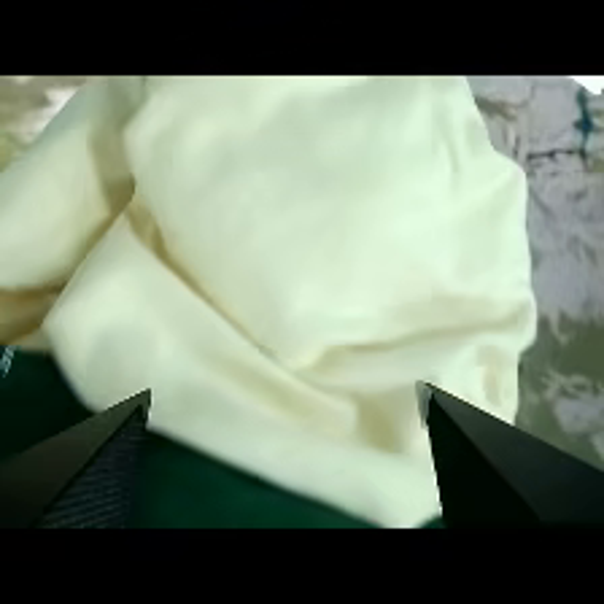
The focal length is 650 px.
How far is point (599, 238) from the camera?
1.454 ft

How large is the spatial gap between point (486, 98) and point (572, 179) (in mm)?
83

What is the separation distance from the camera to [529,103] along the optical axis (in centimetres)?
45.9

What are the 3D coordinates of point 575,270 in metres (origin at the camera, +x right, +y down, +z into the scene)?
(0.197, -0.028, 0.434)

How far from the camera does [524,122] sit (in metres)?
0.455

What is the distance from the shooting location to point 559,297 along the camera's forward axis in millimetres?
426

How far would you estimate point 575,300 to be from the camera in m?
0.427

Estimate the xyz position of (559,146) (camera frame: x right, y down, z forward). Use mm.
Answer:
(196, -117, 458)

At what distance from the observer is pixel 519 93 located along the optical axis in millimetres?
458

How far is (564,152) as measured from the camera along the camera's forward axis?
0.458 m

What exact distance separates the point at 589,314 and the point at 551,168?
0.348ft

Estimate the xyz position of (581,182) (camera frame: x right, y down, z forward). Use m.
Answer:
(0.210, -0.092, 0.454)

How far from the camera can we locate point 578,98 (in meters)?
0.468

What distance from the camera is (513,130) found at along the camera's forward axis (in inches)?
17.78

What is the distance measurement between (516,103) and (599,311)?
6.14 inches
